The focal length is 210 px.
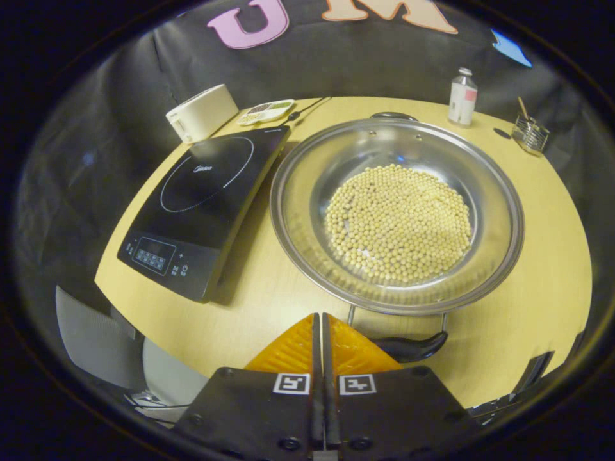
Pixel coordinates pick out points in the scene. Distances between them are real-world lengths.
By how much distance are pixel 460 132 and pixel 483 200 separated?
0.29 meters

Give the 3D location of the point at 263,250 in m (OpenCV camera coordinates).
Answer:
(-0.058, 0.030, 0.266)

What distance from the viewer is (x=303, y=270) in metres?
0.16

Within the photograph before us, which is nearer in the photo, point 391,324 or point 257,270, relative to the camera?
point 391,324

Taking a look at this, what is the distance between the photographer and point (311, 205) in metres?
0.25

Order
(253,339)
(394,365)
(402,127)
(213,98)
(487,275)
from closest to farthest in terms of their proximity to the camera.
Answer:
1. (394,365)
2. (487,275)
3. (253,339)
4. (402,127)
5. (213,98)

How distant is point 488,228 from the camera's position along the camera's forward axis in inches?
6.80

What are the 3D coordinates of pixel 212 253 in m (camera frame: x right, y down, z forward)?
(-0.108, 0.029, 0.215)

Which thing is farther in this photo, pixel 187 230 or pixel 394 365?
pixel 187 230

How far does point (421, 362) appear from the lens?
145mm

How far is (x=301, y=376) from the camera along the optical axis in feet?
0.21

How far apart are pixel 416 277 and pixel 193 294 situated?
0.796 ft

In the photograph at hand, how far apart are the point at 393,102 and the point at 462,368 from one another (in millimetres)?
687

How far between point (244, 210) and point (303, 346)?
201 millimetres

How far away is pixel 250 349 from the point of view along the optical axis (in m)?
0.20

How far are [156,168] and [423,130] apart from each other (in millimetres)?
934

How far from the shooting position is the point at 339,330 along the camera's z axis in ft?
0.38

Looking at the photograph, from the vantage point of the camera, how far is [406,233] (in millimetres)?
225

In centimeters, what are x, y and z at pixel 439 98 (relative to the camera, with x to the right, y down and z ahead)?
(39.4, -47.0, 40.8)

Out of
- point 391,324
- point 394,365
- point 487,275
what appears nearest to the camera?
point 394,365

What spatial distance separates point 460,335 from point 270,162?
364 mm

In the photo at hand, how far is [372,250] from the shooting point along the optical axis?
0.23 meters
